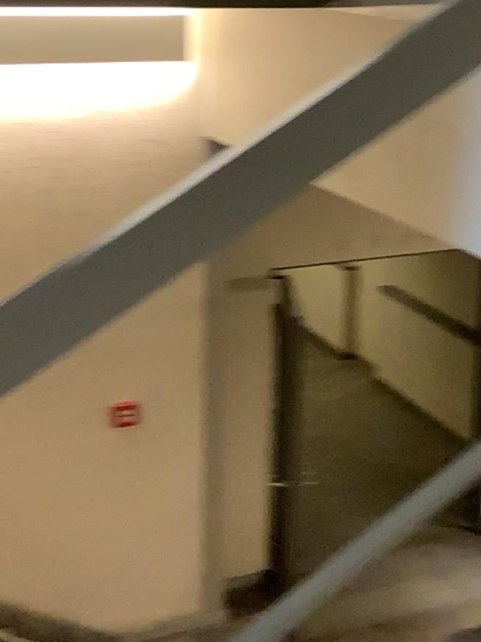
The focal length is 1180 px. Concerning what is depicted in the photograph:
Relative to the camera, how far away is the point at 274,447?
43.5 inches

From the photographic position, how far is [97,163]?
1329 millimetres

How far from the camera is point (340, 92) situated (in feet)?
4.27

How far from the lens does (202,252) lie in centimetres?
126

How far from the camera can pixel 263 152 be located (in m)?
1.26

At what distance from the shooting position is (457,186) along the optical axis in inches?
166

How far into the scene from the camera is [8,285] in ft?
4.00

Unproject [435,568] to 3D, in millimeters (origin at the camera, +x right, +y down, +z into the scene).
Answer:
(278, 352, 1700)

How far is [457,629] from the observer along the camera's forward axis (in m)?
1.68

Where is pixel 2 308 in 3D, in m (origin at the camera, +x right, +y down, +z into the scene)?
(-0.24, -0.01, 1.21)

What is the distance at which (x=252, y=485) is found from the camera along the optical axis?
45.1 inches
